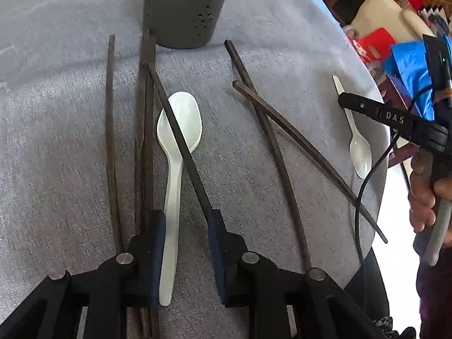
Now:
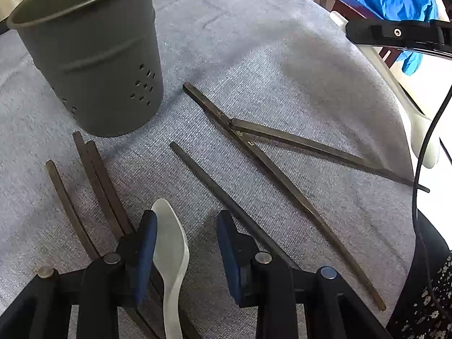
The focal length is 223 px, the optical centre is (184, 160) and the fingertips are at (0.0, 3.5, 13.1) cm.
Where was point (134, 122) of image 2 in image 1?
[183, 41]
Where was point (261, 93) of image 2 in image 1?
[276, 74]
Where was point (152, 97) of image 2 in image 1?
[203, 33]
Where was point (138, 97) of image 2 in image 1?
[195, 25]
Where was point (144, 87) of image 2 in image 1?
[202, 21]
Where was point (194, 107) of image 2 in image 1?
[226, 55]
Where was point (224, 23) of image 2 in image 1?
[275, 27]
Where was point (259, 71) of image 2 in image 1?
[282, 62]
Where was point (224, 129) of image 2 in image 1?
[240, 77]
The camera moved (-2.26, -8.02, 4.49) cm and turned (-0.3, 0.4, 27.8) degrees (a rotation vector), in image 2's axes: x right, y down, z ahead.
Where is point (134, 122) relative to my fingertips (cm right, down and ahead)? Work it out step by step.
Match in image 1: (183, 41)
Lens distortion: too large to triangulate
Estimated depth ≈ 16.2 cm
Right of the camera ≈ -3.8 cm
Down from the camera ≈ -2.8 cm
Offset = (right, down, depth) - fingertips = (-3.8, -2.8, 16.2) - (0.0, 3.5, 13.1) = (-3.8, -6.3, 3.1) cm
If I closed now, would that point be between the fingertips? no
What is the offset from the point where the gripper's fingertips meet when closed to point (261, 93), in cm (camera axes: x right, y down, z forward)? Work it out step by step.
Match in image 1: (276, 74)
Lens distortion: too large to triangulate
Estimated depth ≈ 18.7 cm
Right of the camera ≈ 6.9 cm
Down from the camera ≈ -6.1 cm
Offset = (right, down, depth) - fingertips = (6.9, -6.1, 18.7) - (0.0, 3.5, 13.1) = (6.9, -9.6, 5.6) cm
If I closed now, would that point be between the fingertips? no
